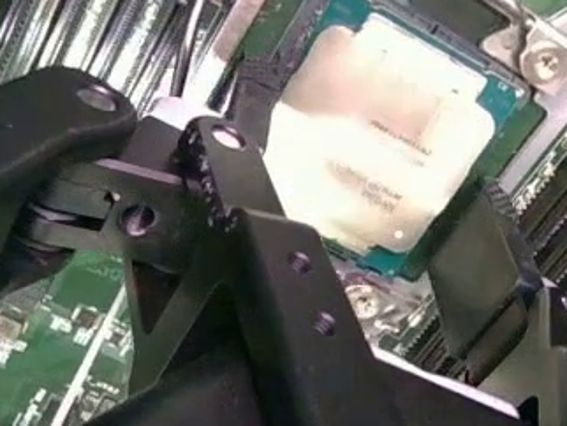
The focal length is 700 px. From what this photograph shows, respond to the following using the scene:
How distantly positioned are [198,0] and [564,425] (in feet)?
0.349

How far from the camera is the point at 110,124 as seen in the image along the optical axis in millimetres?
104

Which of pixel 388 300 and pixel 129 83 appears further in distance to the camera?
pixel 388 300

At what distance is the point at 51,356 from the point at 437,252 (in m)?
0.108

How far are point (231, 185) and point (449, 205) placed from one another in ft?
0.242

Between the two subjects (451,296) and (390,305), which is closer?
(451,296)

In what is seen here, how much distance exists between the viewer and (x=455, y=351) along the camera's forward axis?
13.3 cm

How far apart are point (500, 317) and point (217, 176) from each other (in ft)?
0.192

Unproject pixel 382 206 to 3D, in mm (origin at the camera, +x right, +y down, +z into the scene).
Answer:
(23, -1, 157)

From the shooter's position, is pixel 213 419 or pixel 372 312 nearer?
pixel 213 419

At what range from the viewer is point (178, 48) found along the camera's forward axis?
0.491 ft

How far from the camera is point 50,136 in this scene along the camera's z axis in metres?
0.094

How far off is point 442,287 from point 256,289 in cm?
7.5

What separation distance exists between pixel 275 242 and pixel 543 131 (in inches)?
3.57

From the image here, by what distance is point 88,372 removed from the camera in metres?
0.195

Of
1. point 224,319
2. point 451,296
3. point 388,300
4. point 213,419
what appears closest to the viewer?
point 213,419

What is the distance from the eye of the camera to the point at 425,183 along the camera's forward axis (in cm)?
15.4

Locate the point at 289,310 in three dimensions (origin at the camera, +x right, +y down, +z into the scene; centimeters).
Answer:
(0.1, 1.1, 8.0)

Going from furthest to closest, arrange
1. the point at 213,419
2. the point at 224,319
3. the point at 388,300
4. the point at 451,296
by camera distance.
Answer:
1. the point at 388,300
2. the point at 451,296
3. the point at 224,319
4. the point at 213,419

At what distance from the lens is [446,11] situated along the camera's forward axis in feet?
0.470

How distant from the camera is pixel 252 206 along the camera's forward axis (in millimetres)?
101

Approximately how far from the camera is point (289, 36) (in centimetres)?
14.5

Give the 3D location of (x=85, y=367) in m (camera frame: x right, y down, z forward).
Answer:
(-0.054, 0.042, 0.194)
